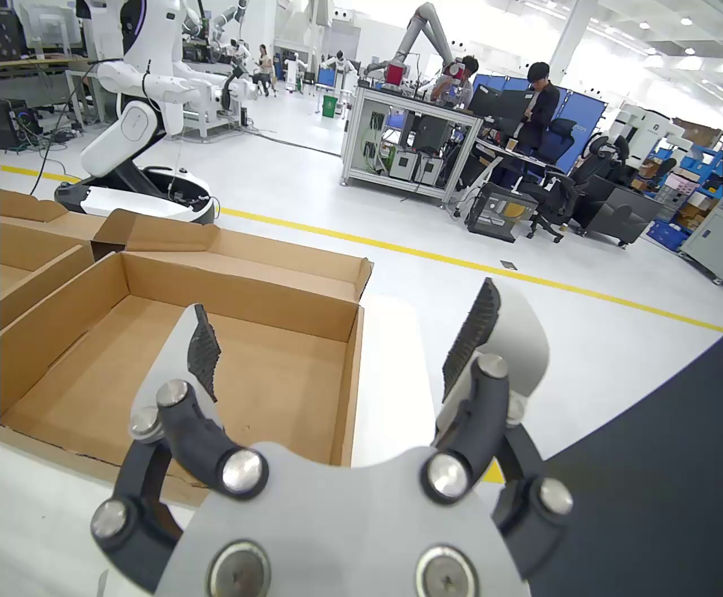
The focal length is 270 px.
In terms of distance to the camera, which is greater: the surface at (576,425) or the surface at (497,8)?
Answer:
The surface at (497,8)
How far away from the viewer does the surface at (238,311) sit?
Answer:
1.2 feet
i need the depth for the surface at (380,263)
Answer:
6.2 feet
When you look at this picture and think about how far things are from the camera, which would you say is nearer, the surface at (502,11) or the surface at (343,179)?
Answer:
The surface at (343,179)
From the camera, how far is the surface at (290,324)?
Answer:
1.2 feet
